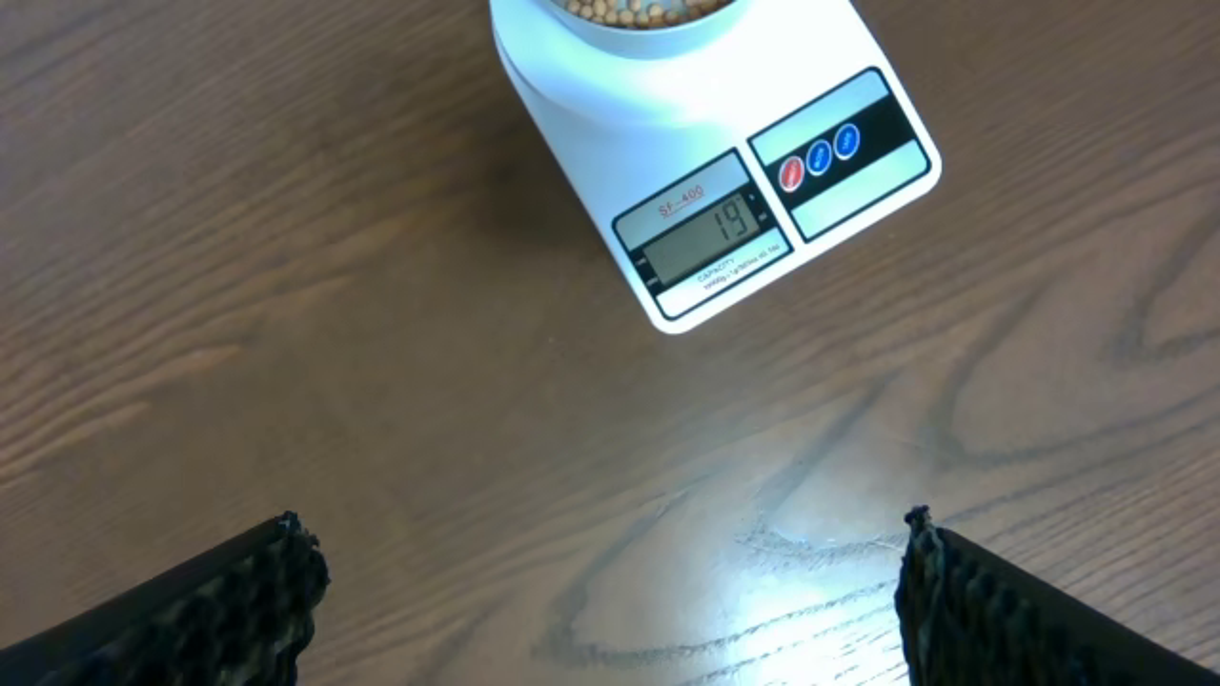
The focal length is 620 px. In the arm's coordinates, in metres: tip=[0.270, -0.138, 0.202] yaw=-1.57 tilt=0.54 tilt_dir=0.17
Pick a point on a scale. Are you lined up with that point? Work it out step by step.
Scale: pixel (765, 201)
Going straight down, the gripper lands at: (654, 445)
Gap right in the image ≈ 0.051 m
Gap up in the image ≈ 0.113 m
Image right, in the arm's axes = (cos(yaw), sin(yaw)) = (cos(-1.57), sin(-1.57)) = (0.001, -1.000)
Image up, in the arm's axes = (-sin(yaw), cos(yaw)) = (1.000, 0.001)
Move = gap right * image right + gap up * image up = 0.051 * (0.001, -1.000) + 0.113 * (1.000, 0.001) = (0.113, -0.051) m
Target = tip + move = (0.270, -0.138) + (0.113, -0.051) = (0.383, -0.189) m
Length of the move = sqrt(0.113^2 + (-0.051)^2) = 0.124 m
Lined up (within 0.02 m)? 0.124 >= 0.02, so no
